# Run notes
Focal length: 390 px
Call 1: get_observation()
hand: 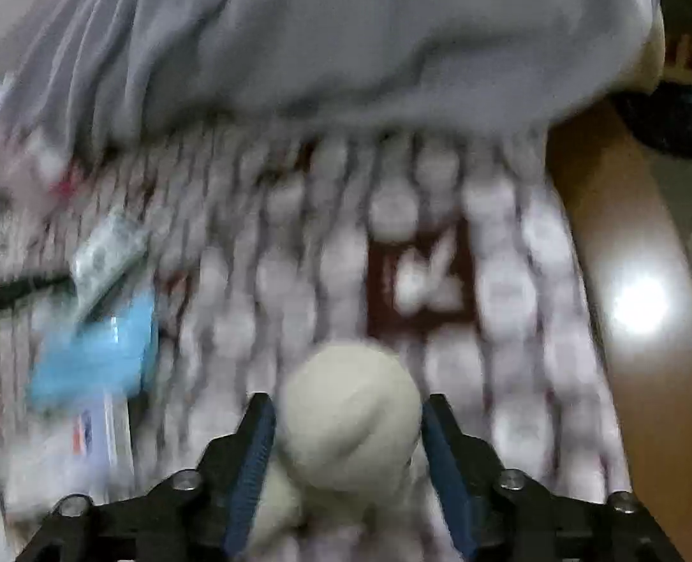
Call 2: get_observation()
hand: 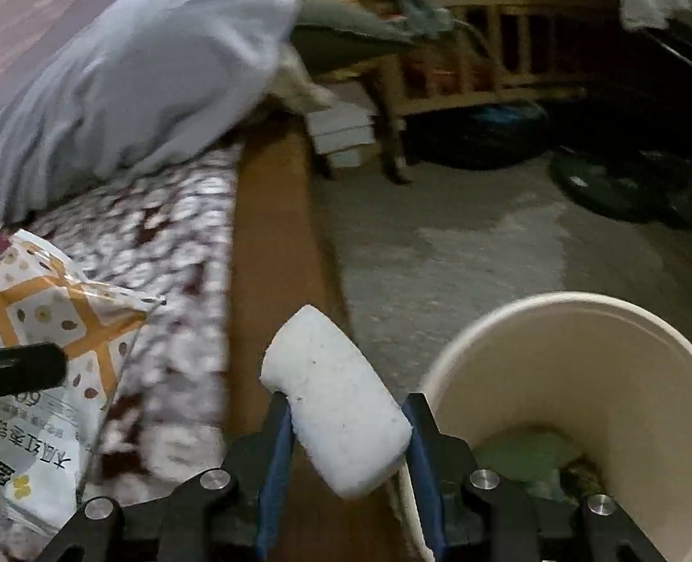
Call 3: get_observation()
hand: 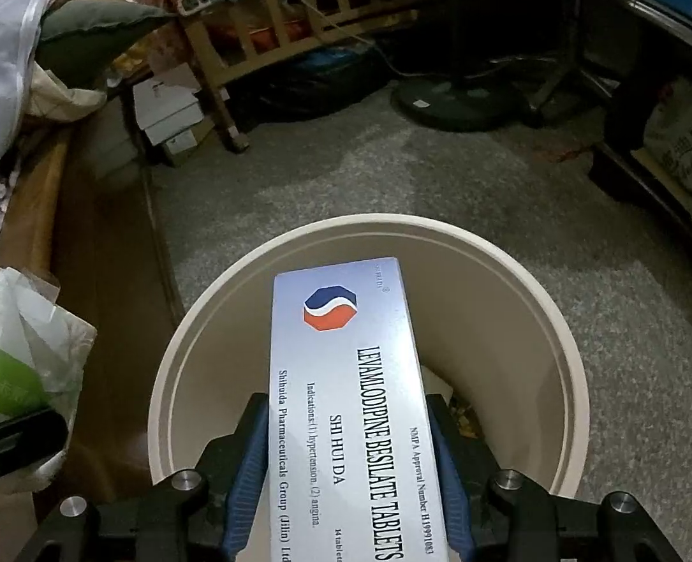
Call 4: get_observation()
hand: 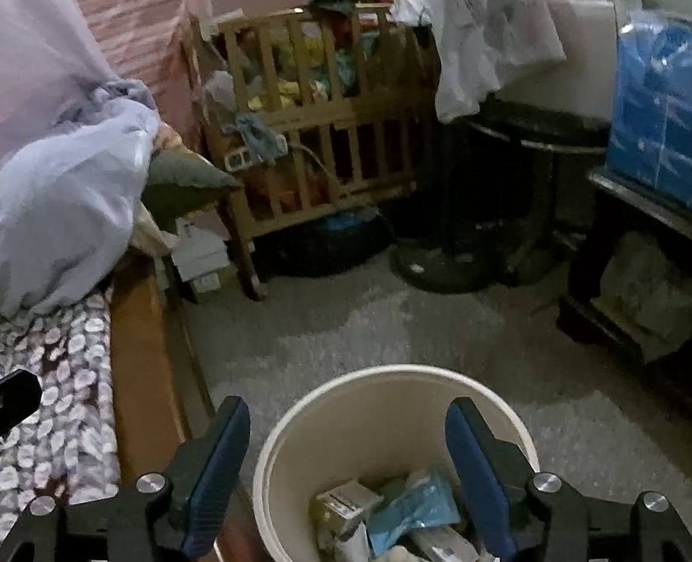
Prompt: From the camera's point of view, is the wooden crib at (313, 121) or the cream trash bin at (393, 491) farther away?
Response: wooden crib

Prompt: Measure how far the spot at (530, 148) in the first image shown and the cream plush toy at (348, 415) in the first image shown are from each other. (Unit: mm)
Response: 174

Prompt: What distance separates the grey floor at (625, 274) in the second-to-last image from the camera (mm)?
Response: 606

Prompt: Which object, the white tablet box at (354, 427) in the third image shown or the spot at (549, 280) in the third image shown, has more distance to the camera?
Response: spot at (549, 280) in the third image shown

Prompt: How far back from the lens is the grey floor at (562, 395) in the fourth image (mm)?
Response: 774

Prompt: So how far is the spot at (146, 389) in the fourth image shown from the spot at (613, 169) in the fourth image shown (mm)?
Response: 906

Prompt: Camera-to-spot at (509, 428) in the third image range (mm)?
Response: 308

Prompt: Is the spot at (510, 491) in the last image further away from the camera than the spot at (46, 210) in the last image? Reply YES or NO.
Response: NO.

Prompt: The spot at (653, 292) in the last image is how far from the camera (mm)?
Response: 661

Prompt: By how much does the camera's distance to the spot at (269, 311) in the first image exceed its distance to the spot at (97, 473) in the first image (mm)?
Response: 60

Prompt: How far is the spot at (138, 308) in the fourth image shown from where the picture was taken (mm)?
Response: 450

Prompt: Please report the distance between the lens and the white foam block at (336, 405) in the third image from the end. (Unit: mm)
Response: 102

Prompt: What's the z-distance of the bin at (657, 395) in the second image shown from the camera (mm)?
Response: 269

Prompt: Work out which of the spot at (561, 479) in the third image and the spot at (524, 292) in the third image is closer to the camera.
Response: spot at (561, 479) in the third image

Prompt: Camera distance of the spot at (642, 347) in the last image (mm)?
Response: 680

